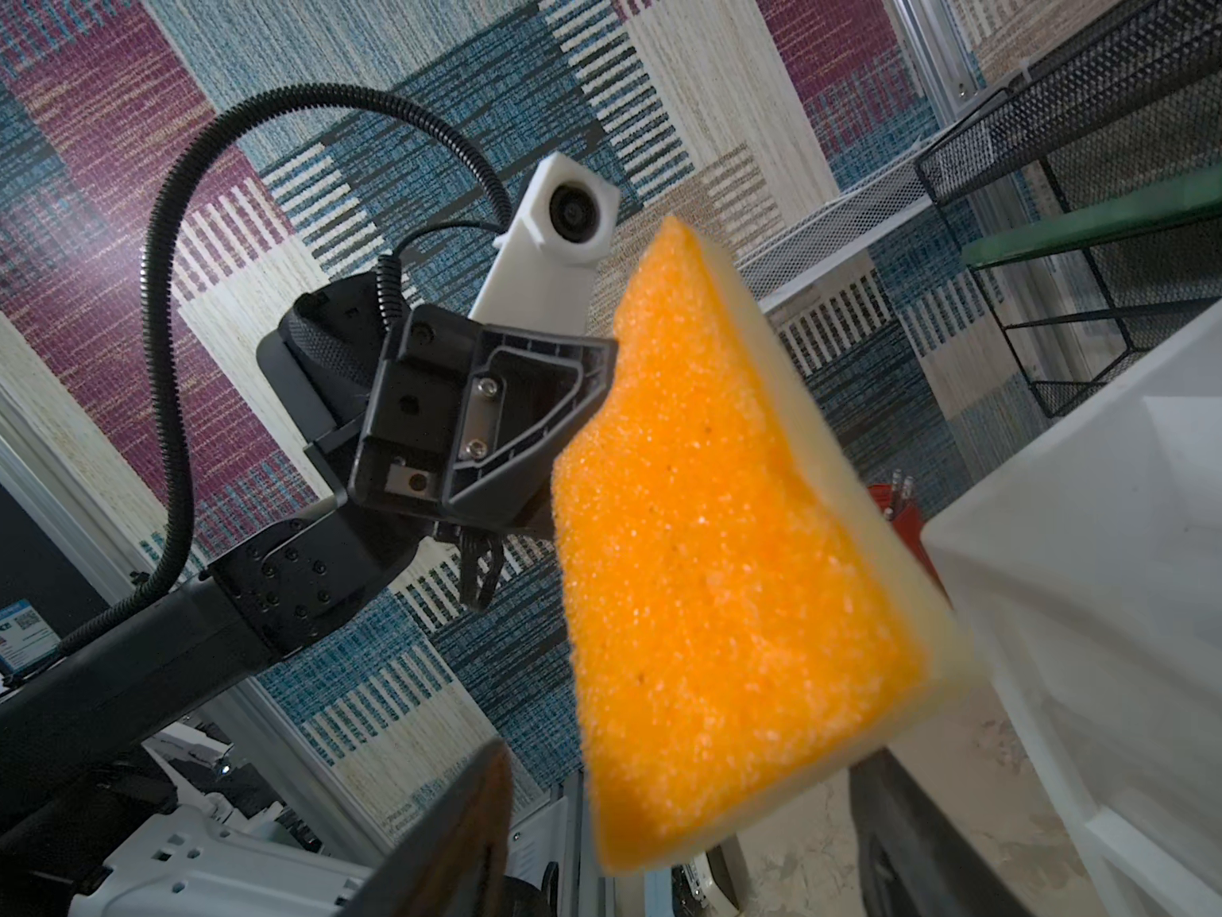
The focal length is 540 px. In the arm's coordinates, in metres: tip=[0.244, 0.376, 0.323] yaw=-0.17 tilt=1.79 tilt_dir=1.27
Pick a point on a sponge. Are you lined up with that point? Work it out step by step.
Sponge: at (686, 561)
Where the gripper would land if lowered vertically: (684, 778)
Offset right in the image ≈ 0.019 m
Offset up in the image ≈ 0.006 m
Image right, in the arm's axes = (cos(yaw), sin(yaw)) = (cos(-0.17), sin(-0.17)) = (0.986, -0.169)
Image up, in the arm's axes = (-sin(yaw), cos(yaw)) = (0.169, 0.986)
Move = offset right × image right + offset up × image up = 0.019 × (0.986, -0.169) + 0.006 × (0.169, 0.986) = (0.020, 0.003) m
Goal = tip + move = (0.244, 0.376) + (0.020, 0.003) = (0.264, 0.379) m
Length of the move = √(0.020² + 0.003²) = 0.02022 m
Lined up (within 0.02 m)? 0.02022 ≥ 0.02, so no
